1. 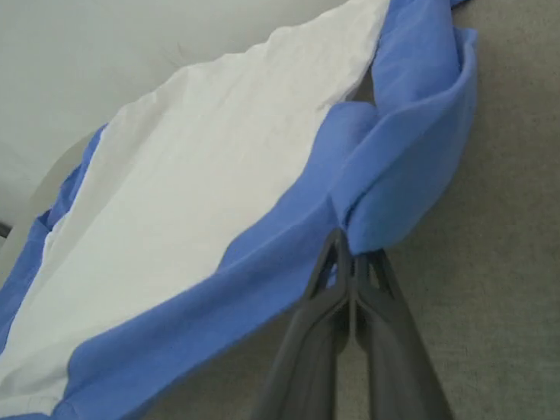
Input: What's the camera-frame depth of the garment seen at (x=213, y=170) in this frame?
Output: The range from the camera to the garment seen at (x=213, y=170) is 30.5 cm.
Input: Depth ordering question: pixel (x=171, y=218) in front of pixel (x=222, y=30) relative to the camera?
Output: yes
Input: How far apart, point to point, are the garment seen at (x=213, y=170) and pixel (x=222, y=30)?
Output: The direct distance between the garment seen at (x=213, y=170) and pixel (x=222, y=30) works out to 32.6 cm.
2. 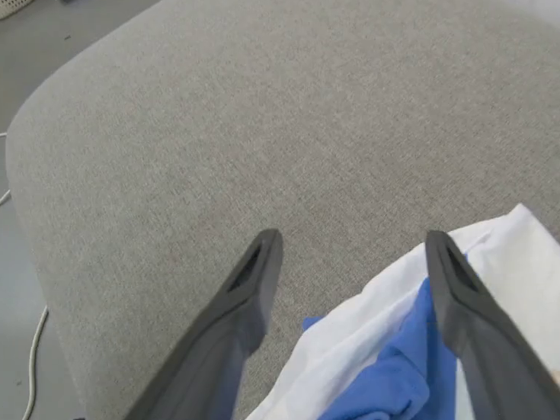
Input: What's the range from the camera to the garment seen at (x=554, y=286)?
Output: The camera is separated from the garment seen at (x=554, y=286) by 17.9 cm.
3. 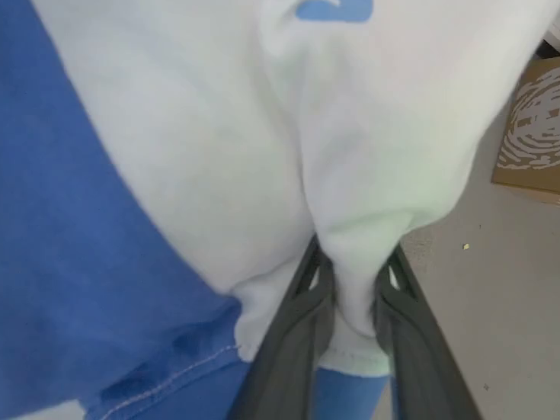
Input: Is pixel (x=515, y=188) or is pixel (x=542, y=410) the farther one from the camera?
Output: Of pixel (x=515, y=188) and pixel (x=542, y=410), the one farther from the camera is pixel (x=542, y=410).
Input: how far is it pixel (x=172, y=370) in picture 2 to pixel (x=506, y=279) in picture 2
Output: In the real scene, pixel (x=172, y=370) in picture 2 and pixel (x=506, y=279) in picture 2 are separated by 18.3 cm, point to point.
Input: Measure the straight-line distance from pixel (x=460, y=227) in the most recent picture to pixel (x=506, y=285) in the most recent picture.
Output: In the real scene, pixel (x=460, y=227) in the most recent picture and pixel (x=506, y=285) in the most recent picture are separated by 19.7 cm, point to point.
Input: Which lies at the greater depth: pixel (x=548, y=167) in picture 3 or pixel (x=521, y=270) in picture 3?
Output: Ranking pixel (x=548, y=167) in picture 3 and pixel (x=521, y=270) in picture 3 by depth, the farther comes out as pixel (x=521, y=270) in picture 3.
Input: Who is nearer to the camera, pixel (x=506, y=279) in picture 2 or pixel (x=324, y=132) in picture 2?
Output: Comparing how far pixel (x=506, y=279) in picture 2 and pixel (x=324, y=132) in picture 2 are from the camera, the nearer is pixel (x=506, y=279) in picture 2.
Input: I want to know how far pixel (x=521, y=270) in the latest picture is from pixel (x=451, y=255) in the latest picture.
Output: Straight-line distance, pixel (x=521, y=270) in the latest picture to pixel (x=451, y=255) in the latest picture: 21.5 cm.
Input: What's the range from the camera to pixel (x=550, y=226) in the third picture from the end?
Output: From where the picture was taken, pixel (x=550, y=226) in the third picture from the end is about 13.6 cm away.
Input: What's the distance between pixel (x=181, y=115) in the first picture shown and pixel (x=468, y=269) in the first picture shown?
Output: A string stretched from pixel (x=181, y=115) in the first picture shown to pixel (x=468, y=269) in the first picture shown would measure 33.5 cm.
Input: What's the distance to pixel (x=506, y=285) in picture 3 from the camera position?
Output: The z-distance from the camera to pixel (x=506, y=285) in picture 3 is 71.9 cm.
